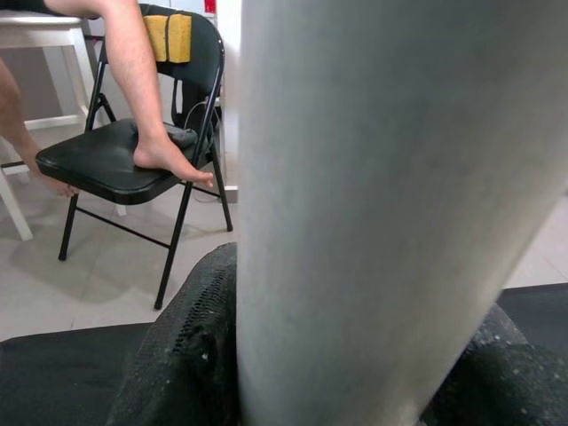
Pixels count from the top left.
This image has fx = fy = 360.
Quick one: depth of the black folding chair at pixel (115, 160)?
37 inches
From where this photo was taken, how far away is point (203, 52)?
35 inches
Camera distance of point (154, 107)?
34 inches
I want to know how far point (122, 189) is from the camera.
34 inches
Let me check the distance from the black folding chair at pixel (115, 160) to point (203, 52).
14 inches
